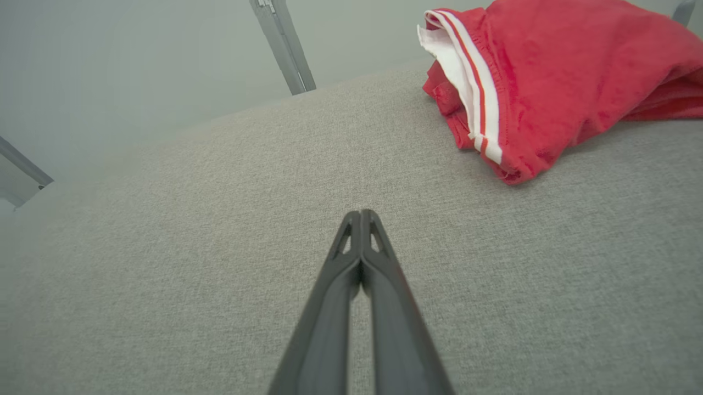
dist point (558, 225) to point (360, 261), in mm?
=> 144 millimeters
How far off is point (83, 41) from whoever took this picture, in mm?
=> 664 millimeters
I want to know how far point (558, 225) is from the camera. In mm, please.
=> 157 millimeters
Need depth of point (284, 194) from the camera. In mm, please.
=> 238 millimeters
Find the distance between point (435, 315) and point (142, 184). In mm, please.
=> 372 millimeters
